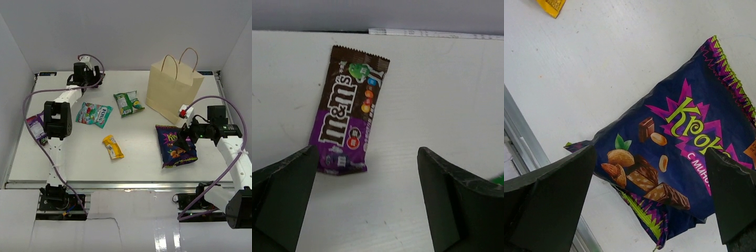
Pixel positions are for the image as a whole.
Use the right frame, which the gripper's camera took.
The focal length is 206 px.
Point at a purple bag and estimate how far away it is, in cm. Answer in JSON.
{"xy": [690, 141], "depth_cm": 22.1}
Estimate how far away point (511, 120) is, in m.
0.304
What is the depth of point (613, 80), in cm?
29.3
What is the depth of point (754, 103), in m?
0.281
